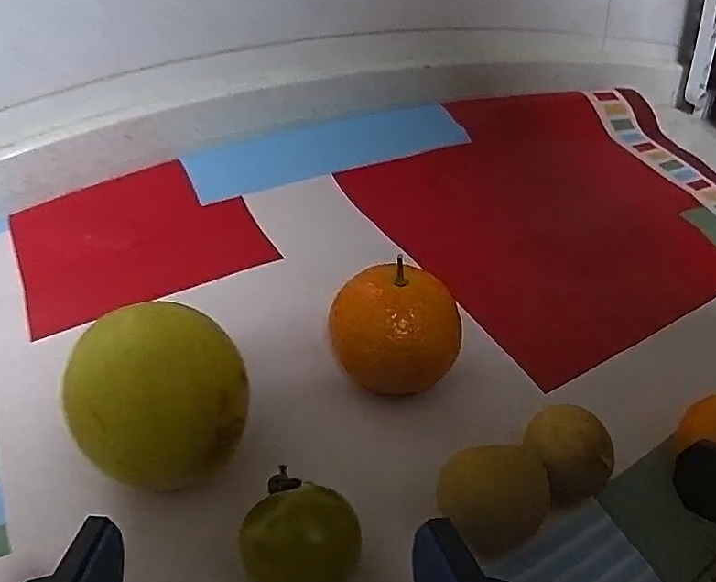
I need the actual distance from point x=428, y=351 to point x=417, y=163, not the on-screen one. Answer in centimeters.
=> about 15.1 centimeters
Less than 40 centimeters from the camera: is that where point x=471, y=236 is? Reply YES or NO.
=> YES
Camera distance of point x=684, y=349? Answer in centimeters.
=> about 20.4 centimeters
